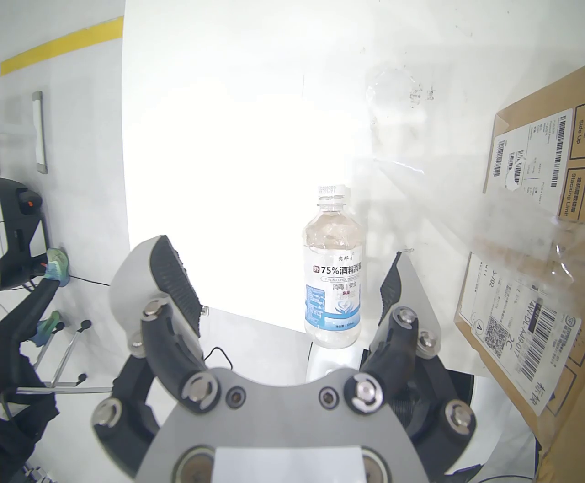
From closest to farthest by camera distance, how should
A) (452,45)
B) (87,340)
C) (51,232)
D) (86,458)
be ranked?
1. (452,45)
2. (51,232)
3. (87,340)
4. (86,458)

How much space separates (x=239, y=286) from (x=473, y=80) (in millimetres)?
368

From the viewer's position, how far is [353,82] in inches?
9.06

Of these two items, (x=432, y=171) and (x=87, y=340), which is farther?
(x=87, y=340)

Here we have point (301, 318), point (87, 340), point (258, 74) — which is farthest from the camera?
point (87, 340)

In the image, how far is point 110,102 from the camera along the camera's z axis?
3.378 feet

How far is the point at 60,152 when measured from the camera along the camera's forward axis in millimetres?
1191

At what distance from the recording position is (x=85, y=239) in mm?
1289

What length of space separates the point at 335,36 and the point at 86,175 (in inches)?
59.95

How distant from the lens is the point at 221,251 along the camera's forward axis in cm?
32.5

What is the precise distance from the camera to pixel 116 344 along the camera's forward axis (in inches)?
56.48

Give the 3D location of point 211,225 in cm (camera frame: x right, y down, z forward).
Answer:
(-10.8, -2.7, 32.1)

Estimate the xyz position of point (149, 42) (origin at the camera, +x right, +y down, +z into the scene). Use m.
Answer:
(-0.190, -0.282, 0.282)

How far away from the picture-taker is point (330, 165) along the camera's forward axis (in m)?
0.257

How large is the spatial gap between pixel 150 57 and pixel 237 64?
140 millimetres

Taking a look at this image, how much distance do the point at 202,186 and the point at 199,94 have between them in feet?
0.391

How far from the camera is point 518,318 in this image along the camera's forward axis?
157mm

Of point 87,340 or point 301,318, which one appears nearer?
point 301,318

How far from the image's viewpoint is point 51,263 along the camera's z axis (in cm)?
131.2

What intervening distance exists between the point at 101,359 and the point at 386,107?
221.0cm

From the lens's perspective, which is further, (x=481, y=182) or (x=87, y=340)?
(x=87, y=340)

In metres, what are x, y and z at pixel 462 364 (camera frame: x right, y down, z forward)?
(0.228, 0.155, 0.265)

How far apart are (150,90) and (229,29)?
0.140 meters
